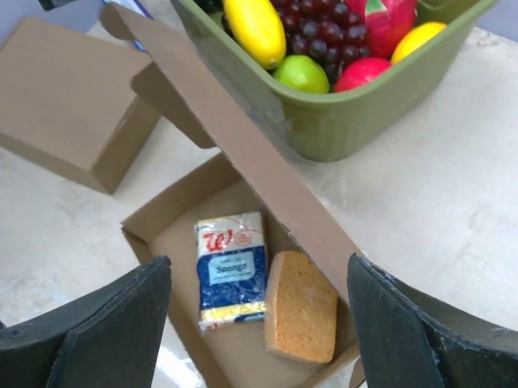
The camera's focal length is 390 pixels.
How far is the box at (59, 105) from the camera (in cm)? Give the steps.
Physical span ≈ 19.6 cm
Opposite edges: (32, 161), (93, 38)
Apparent span = √((93 - 32)² + (161 - 38)²) = 137 px
Depth = focal length × physical span / apparent span = 390 × 19.6 / 137 = 55.8 cm
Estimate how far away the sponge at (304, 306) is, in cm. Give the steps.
Physical span ≈ 7.4 cm
Opposite edges: (266, 304), (337, 308)
Apparent span = √((337 - 266)² + (308 - 304)²) = 71 px
Depth = focal length × physical span / apparent span = 390 × 7.4 / 71 = 40.6 cm
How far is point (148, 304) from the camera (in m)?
0.121
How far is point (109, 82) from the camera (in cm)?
51.2
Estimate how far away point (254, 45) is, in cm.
42.7
